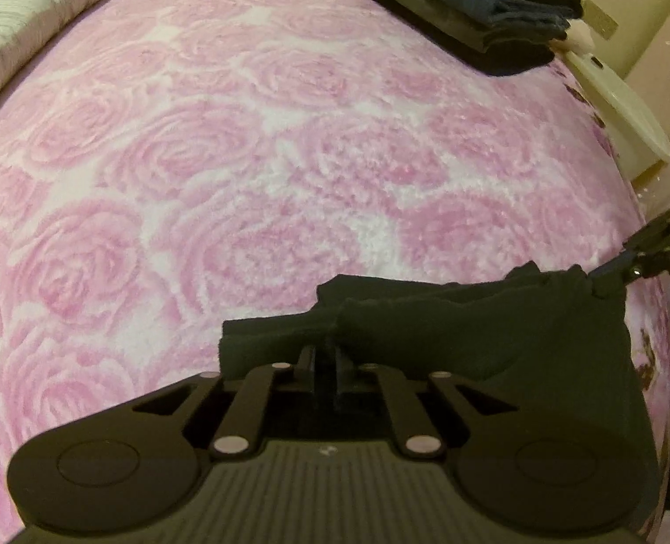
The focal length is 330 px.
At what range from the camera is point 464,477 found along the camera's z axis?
4.9 centimetres

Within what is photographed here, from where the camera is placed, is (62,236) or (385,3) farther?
(385,3)

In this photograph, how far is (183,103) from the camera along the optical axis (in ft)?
0.778

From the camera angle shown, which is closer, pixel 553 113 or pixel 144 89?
pixel 144 89

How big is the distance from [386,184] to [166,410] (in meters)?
0.208

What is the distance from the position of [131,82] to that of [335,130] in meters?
0.219

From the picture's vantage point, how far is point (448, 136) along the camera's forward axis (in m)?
0.276

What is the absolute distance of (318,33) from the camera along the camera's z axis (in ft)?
1.058

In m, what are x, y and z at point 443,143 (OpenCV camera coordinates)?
(0.099, -0.117, 0.270)

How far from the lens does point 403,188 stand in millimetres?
237

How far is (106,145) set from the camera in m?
0.207

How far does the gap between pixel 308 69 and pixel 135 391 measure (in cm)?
31.5

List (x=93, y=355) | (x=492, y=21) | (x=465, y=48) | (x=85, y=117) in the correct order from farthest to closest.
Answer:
(x=465, y=48), (x=492, y=21), (x=85, y=117), (x=93, y=355)

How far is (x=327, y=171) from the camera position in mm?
230

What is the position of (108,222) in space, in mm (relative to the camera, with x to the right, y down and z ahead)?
(-157, -35, 184)

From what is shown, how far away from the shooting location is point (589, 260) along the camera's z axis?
25.5 cm

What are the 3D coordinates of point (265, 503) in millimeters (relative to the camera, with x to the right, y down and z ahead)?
(-12, 40, 45)

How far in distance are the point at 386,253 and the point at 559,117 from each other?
1.349 feet

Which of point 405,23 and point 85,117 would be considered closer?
point 85,117

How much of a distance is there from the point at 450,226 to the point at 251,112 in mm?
186

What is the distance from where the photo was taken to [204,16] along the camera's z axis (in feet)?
1.018

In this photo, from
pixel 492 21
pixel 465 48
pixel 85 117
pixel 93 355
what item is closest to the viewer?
pixel 93 355

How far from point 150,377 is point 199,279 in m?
0.066
